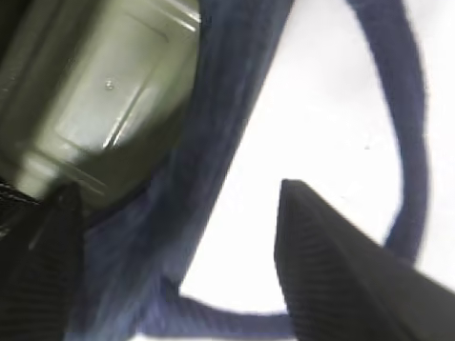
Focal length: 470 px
Along the approach direction, how far is the lunch box near column 96, row 68 past the fingertips?
A) 237 mm
B) 66 mm
C) 125 mm
-> C) 125 mm
left or right of the jaws: the lunch box near column 96, row 68
A) left
B) right
-> A) left
